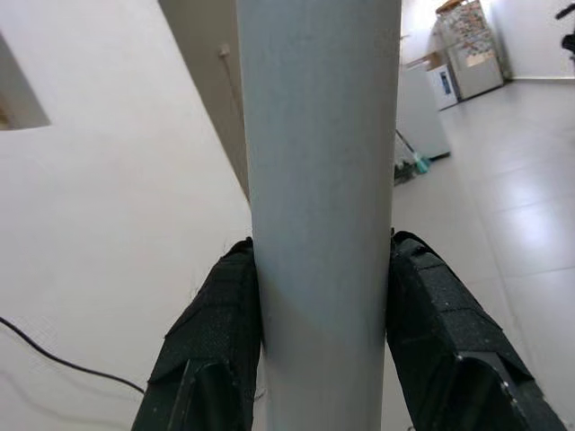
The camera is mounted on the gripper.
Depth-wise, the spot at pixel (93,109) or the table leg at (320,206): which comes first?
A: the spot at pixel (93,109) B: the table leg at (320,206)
B
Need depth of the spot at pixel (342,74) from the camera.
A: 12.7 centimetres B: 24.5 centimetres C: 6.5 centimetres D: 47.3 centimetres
C
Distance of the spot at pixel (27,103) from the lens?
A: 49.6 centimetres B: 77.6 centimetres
B
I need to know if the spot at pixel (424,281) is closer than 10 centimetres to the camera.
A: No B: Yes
B
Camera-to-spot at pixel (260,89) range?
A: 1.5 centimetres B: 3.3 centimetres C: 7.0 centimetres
C
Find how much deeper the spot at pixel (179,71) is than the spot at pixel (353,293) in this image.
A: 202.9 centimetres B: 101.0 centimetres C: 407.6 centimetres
B
